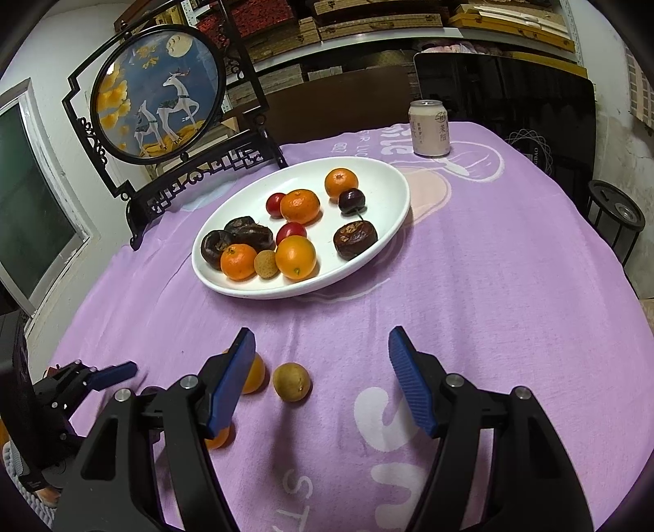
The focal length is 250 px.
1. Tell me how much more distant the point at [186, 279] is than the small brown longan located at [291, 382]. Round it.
6 inches.
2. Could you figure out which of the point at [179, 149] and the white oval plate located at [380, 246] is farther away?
The point at [179, 149].
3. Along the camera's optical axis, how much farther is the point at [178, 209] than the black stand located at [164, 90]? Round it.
7 inches.
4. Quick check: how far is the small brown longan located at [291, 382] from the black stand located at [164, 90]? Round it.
21 inches.
